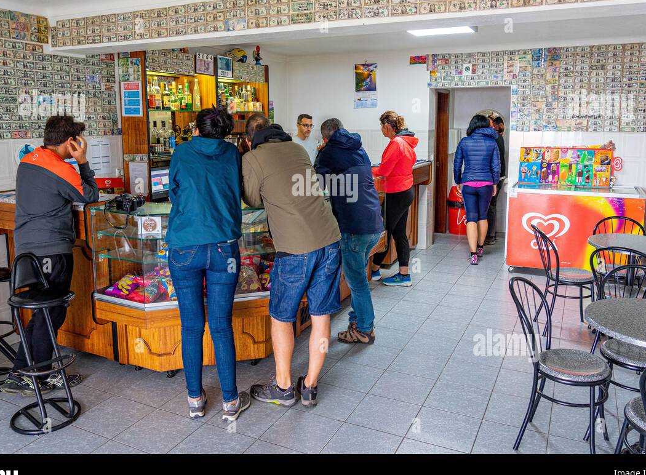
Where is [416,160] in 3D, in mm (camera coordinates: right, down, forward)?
(1248, -1029, 7319)

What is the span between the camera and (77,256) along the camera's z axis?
13.2 ft

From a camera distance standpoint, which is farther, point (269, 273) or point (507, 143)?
point (507, 143)

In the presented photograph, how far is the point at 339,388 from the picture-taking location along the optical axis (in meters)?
3.68

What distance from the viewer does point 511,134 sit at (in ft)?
22.8

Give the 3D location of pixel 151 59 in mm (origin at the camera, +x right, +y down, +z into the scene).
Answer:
(-1723, -1785, 5499)

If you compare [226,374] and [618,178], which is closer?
[226,374]

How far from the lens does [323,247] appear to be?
126 inches

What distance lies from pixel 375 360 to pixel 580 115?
4402 millimetres

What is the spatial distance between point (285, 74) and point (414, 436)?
6.42m

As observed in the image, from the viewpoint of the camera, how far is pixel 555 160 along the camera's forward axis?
6350 mm

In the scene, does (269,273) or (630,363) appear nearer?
(630,363)

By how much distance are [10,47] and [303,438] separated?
3901 millimetres

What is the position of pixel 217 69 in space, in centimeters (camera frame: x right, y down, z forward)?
(-126, -201, 654)

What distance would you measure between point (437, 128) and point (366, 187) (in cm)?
439

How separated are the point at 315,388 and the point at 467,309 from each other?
7.34 ft

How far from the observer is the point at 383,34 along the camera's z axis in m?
6.34

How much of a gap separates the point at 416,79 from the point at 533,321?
4064 millimetres

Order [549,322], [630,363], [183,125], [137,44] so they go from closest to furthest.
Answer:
[630,363] < [549,322] < [137,44] < [183,125]

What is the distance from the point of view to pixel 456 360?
408 cm

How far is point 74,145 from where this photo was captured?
3.57 meters

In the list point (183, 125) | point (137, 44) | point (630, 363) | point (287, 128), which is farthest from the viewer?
point (287, 128)

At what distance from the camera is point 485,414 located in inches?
132
